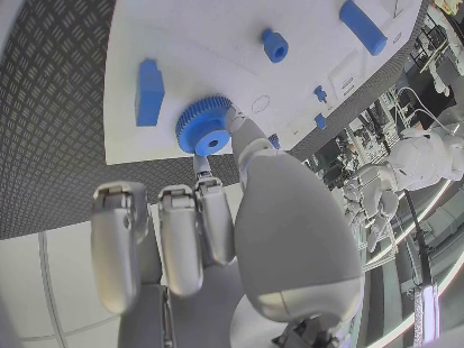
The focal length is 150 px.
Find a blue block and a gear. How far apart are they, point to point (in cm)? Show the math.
Blue block: at (149, 90), depth ~ 6.2 cm
Gear: at (207, 126), depth ~ 12.5 cm
Offset across the image ~ 1.4 cm
Depth offset = 12.5 - 6.2 = 6.3 cm
Straight-line distance = sqrt(offset across the image**2 + depth offset**2) = sqrt(1.4**2 + 6.3**2) = 6.5 cm
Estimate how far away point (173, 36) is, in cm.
6.7
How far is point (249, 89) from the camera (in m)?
0.14
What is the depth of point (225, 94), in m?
0.13
